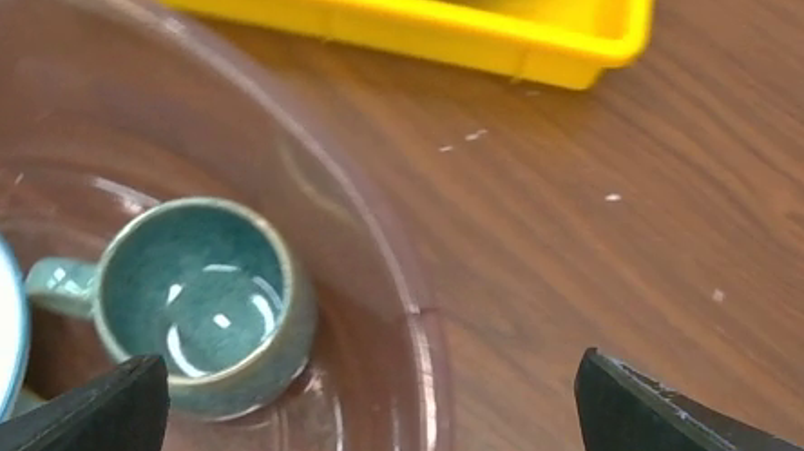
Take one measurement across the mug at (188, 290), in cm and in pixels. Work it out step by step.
Physical span ≈ 10.7 cm
Endpoints: (116, 236), (297, 372)
Span in pixels = sqrt((297 - 116)^2 + (372 - 236)^2) = 226 px
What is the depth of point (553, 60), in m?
0.43
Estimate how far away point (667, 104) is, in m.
0.46
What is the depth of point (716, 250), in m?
0.43
